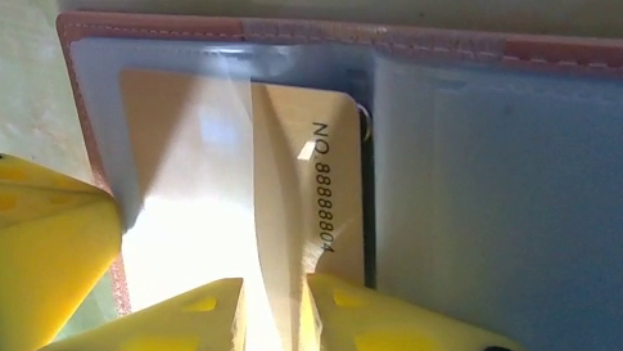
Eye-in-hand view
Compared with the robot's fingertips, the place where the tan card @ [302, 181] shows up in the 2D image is higher.
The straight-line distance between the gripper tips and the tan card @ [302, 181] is 0.024 m.
